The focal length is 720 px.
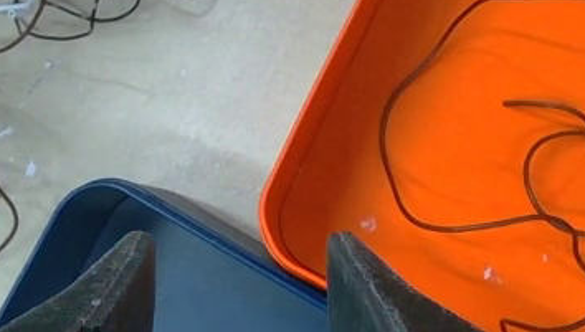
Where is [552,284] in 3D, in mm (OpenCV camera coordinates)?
(99, 46, 282)

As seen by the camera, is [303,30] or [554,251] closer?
[554,251]

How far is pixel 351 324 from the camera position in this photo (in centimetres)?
11.4

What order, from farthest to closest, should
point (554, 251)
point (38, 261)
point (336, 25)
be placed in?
1. point (336, 25)
2. point (554, 251)
3. point (38, 261)

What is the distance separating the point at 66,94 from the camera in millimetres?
319

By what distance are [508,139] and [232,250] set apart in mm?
121

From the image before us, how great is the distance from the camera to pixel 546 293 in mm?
282

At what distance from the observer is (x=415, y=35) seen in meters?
0.299

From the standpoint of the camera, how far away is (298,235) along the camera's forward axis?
0.969ft

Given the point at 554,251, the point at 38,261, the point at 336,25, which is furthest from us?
the point at 336,25

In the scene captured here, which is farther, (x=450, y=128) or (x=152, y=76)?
(x=152, y=76)

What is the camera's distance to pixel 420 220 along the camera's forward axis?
290 millimetres

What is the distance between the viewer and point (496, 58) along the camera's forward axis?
0.294 metres

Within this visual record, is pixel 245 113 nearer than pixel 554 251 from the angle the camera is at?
No

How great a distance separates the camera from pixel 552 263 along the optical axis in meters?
0.283

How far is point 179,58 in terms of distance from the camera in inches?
12.38

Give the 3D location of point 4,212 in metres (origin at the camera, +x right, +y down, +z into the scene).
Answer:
(-0.131, 0.021, 0.317)

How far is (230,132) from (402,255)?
0.289ft

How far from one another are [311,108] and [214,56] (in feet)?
0.247

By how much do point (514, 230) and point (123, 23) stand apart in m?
0.189

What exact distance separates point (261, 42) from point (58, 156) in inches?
4.10

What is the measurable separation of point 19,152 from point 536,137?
222 millimetres

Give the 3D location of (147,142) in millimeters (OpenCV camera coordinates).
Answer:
(-64, -10, 312)
